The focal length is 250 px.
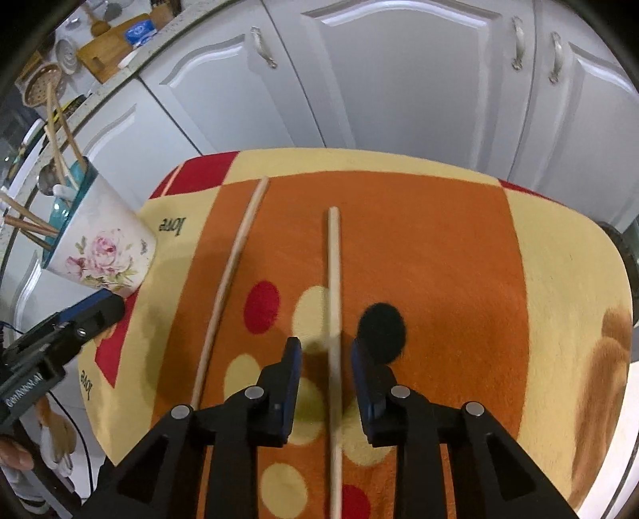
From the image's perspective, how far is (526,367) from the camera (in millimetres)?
96

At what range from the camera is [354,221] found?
0.537 ft

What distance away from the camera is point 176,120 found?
0.536 m

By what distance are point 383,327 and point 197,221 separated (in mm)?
204

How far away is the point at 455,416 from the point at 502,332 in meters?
0.070

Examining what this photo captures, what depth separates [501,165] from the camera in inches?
14.94

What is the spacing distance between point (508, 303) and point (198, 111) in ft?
2.527

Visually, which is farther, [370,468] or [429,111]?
[429,111]

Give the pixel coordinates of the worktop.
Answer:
(559,224)

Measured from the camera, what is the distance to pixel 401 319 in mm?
130

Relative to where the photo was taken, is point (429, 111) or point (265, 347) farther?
point (429, 111)

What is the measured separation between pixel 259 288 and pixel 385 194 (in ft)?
0.365

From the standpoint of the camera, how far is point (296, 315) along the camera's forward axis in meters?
0.149

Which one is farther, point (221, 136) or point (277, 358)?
point (221, 136)

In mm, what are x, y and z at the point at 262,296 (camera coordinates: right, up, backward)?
(-40, -9, -162)

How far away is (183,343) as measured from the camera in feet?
0.551

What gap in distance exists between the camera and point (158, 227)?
9.90 inches

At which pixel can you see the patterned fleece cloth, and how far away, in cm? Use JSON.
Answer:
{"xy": [439, 240], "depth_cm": 14.0}

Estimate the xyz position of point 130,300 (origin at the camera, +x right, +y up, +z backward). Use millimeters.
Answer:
(-215, -19, -215)
